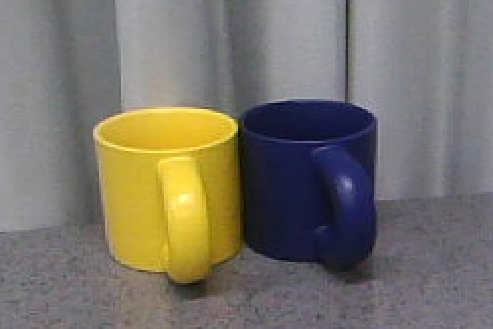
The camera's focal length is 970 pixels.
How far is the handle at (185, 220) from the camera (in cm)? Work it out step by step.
Physical size: about 7.4 cm
Endpoints: (180, 156), (190, 283)
Apparent size = sqrt((190 - 180)^2 + (283 - 156)^2) = 127 px
Depth = focal length * physical size / apparent size = 970 * 7.4 / 127 = 56.5 cm
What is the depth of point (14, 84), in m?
0.623
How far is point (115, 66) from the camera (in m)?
0.653
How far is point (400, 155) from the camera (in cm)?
69.4
